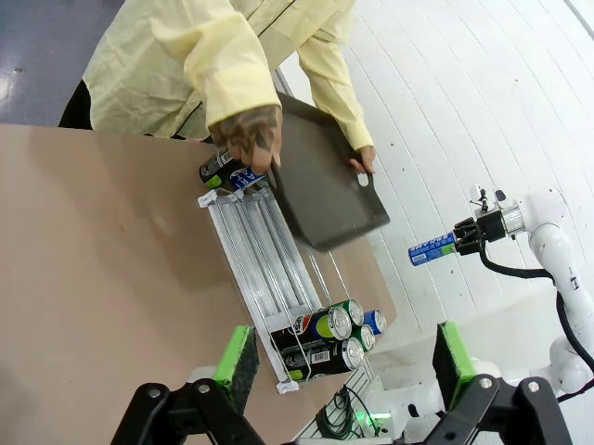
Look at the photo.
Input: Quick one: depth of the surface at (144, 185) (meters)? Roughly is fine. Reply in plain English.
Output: Looking through the camera, the surface at (144, 185) is about 0.49 meters away.
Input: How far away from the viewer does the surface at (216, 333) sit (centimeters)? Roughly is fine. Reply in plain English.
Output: The depth of the surface at (216, 333) is 50 centimeters.
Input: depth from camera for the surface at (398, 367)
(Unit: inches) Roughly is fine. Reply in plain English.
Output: The distance from the camera to the surface at (398, 367) is 84 inches.
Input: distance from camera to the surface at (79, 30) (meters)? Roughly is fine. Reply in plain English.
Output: The depth of the surface at (79, 30) is 1.46 meters.
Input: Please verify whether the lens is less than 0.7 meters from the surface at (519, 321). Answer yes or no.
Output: no
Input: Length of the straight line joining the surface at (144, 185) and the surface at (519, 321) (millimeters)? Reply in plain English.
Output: The real-world distance between the surface at (144, 185) and the surface at (519, 321) is approximately 2096 millimeters.
